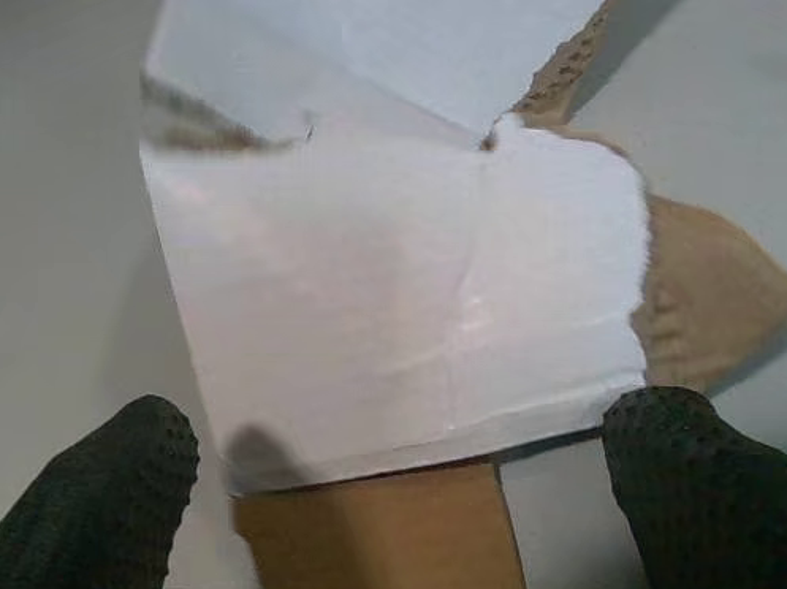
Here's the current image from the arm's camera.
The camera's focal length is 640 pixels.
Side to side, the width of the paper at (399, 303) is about 3.2 inches.
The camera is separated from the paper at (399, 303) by 4.5 inches.
